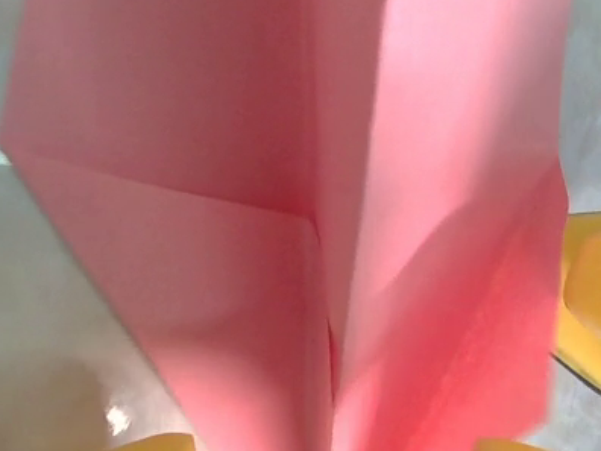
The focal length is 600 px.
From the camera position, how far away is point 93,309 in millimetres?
94

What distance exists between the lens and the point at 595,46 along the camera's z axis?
24.7 cm

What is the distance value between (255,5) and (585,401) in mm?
305

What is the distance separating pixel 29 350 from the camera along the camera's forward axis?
8.7cm

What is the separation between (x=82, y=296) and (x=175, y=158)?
27 millimetres

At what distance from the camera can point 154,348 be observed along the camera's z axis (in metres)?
0.102

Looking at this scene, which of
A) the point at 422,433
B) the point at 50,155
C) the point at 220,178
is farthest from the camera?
the point at 422,433

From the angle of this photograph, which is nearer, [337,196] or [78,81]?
[78,81]

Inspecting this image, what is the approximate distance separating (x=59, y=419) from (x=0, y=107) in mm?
47

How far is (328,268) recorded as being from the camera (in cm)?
12.4

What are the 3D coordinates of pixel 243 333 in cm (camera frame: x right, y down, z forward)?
(-1.1, 2.1, 11.5)

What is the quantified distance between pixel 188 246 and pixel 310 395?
0.046 m

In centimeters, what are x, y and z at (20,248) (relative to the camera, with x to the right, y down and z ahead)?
(-3.9, 0.3, 8.4)

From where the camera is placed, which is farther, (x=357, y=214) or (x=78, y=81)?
(x=357, y=214)

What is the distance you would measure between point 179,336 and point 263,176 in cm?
3.3

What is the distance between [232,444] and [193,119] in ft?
0.208

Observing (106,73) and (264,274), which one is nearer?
(106,73)

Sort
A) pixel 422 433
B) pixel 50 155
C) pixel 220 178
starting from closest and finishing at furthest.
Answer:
1. pixel 50 155
2. pixel 220 178
3. pixel 422 433

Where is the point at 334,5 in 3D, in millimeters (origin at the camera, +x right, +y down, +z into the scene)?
(7, -42, 116)

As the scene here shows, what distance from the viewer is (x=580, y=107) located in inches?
9.58

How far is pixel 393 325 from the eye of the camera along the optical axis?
0.423ft

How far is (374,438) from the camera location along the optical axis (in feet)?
0.427

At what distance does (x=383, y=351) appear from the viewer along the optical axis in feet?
0.420
